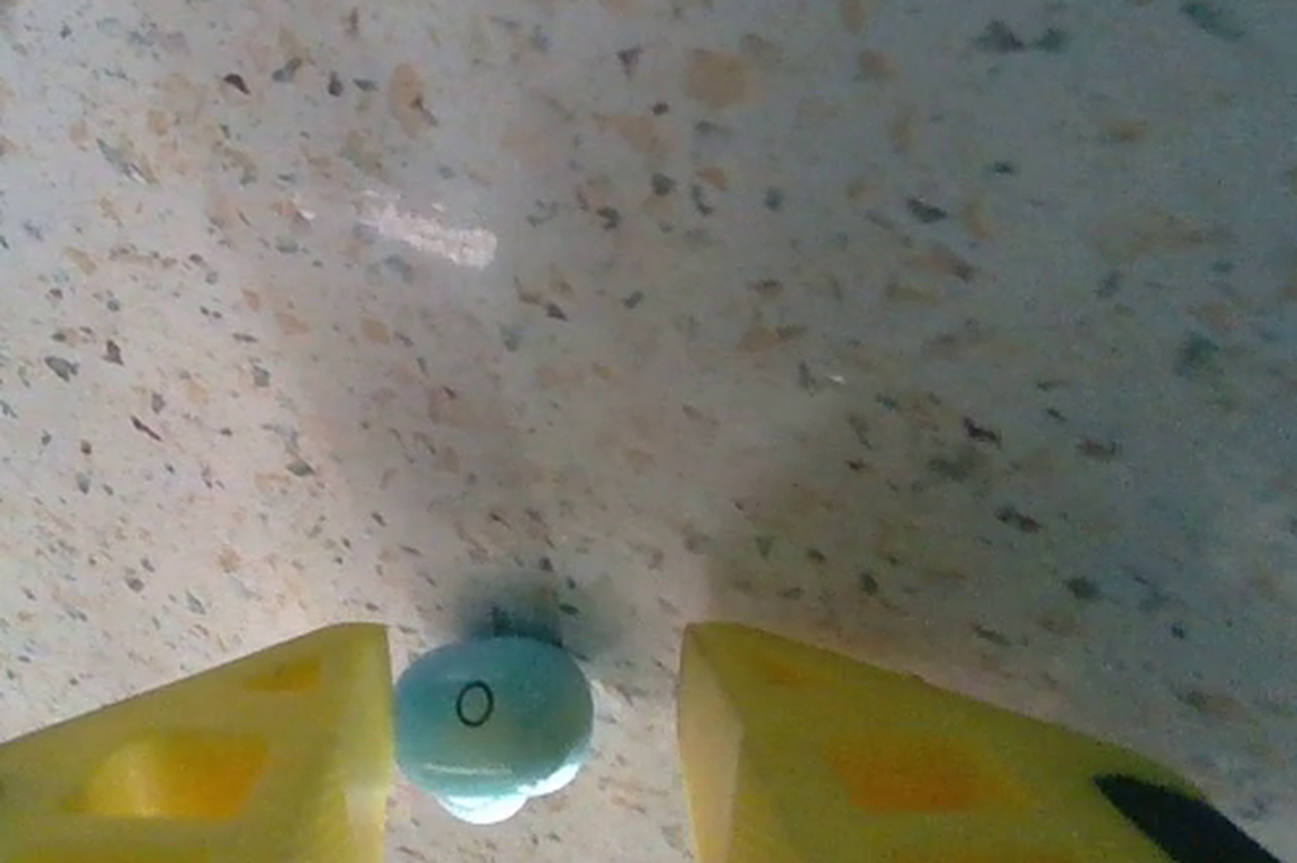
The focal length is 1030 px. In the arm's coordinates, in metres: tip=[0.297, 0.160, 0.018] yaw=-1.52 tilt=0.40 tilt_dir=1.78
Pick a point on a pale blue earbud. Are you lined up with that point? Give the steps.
Pale blue earbud: at (495, 712)
Where the gripper would land: (570, 600)
Offset right in the image ~ -0.004 m
Offset up in the image ~ -0.007 m
Image right, in the arm's axes = (cos(yaw), sin(yaw)) = (cos(-1.52), sin(-1.52)) = (0.051, -0.999)
Image up, in the arm's axes = (-sin(yaw), cos(yaw)) = (0.999, 0.051)
Move = offset right * image right + offset up * image up = -0.004 * (0.051, -0.999) + (-0.007) * (0.999, 0.051) = (-0.007, 0.004) m
New position = tip + move = (0.297, 0.160) + (-0.007, 0.004) = (0.290, 0.164) m
Distance to move = sqrt((-0.007)**2 + 0.004**2) = 0.008 m
Lined up (within 0.02 m)? 0.008 < 0.02, so yes
